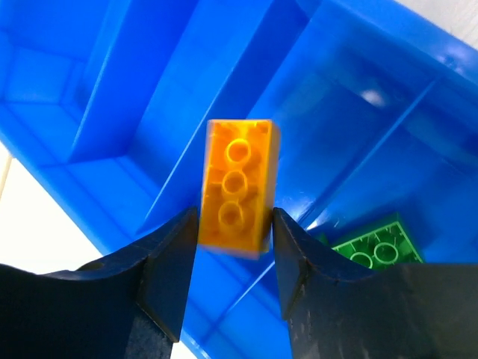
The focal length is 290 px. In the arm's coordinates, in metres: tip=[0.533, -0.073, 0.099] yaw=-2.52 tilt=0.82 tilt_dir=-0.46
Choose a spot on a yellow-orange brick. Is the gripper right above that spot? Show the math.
Yellow-orange brick: pixel (241, 146)
Where the gripper would land: (234, 215)
Gap right in the picture: about 0.004 m
Gap up in the picture: about 0.035 m
Picture right, in the arm's axes = (cos(yaw), sin(yaw)) = (cos(-2.52), sin(-2.52)) = (-0.813, -0.582)
Picture up, in the arm's axes = (-sin(yaw), cos(yaw)) = (0.582, -0.813)
Move = gap right * picture right + gap up * picture up = 0.004 * (-0.813, -0.582) + 0.035 * (0.582, -0.813) = (0.017, -0.031) m
New position = tip + move = (0.533, -0.073) + (0.017, -0.031) = (0.550, -0.104) m
Length of the move = sqrt(0.017^2 + (-0.031)^2) = 0.035 m
Lined up (within 0.02 m)? 0.035 >= 0.02, so no
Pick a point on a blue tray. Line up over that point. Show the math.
Blue tray: pixel (113, 85)
Where the gripper would land: (234, 215)
Gap right in the picture: about -0.112 m
Gap up in the picture: about 0.074 m
Picture right, in the arm's axes = (cos(yaw), sin(yaw)) = (cos(-2.52), sin(-2.52)) = (-0.813, -0.582)
Picture up, in the arm's axes = (-sin(yaw), cos(yaw)) = (0.582, -0.813)
Move = gap right * picture right + gap up * picture up = -0.112 * (-0.813, -0.582) + 0.074 * (0.582, -0.813) = (0.134, 0.005) m
New position = tip + move = (0.533, -0.073) + (0.134, 0.005) = (0.667, -0.068) m
Length of the move = sqrt(0.134^2 + 0.005^2) = 0.134 m
Already lined up (within 0.02 m)? 0.134 >= 0.02, so no
